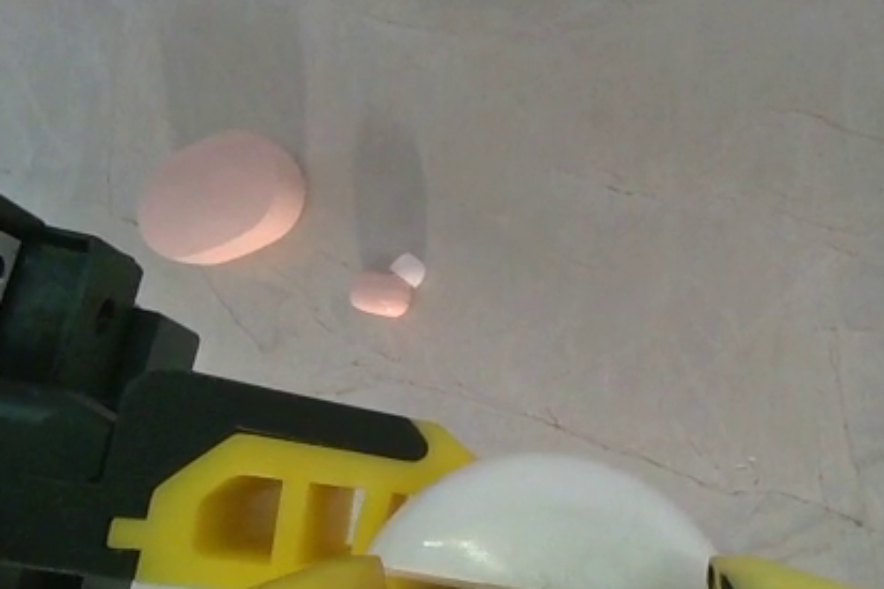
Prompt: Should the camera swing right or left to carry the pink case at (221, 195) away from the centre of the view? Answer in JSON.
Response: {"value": "right"}

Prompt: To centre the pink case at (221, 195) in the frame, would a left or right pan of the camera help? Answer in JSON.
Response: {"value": "left"}

